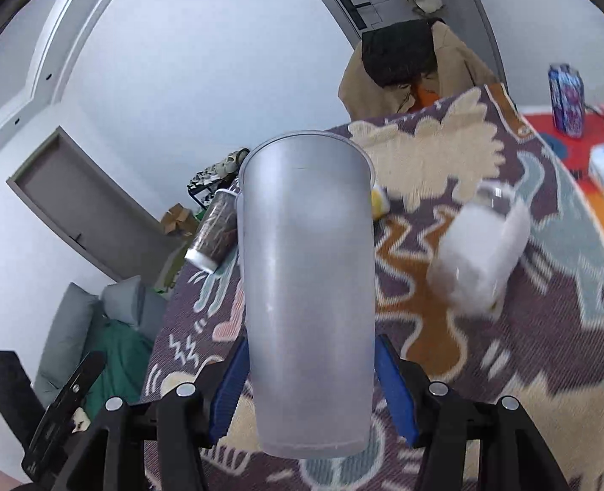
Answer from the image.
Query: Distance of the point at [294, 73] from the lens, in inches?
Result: Maybe 55.8in.
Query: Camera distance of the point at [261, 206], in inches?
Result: Maybe 4.7in.
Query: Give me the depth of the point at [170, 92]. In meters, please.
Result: Depth: 1.542m.
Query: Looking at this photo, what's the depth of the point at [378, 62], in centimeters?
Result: Approximately 71.4cm.
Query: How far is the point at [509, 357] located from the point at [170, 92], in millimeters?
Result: Approximately 2213mm.
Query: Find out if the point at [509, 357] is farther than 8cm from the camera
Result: yes
